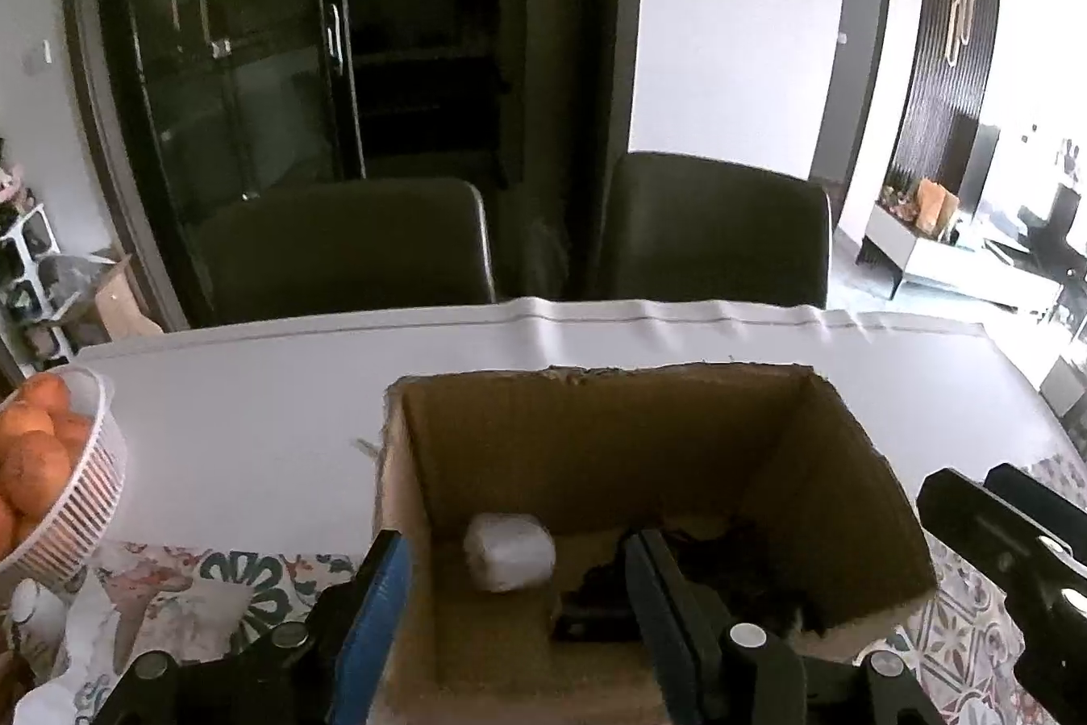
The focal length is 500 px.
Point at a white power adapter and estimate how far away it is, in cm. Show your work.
Position in the image: (510, 554)
Edges: (465, 553), (555, 553)
Size in the image = 555 - 465 = 90 px
Actual size ≈ 5.3 cm
Depth = focal length × actual size / size in the image = 500 × 5.3 / 90 = 29.4 cm
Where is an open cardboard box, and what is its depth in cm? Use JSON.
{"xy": [605, 433], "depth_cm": 25.2}
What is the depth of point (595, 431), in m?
0.250
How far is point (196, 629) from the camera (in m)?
0.238
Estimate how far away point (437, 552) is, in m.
0.315
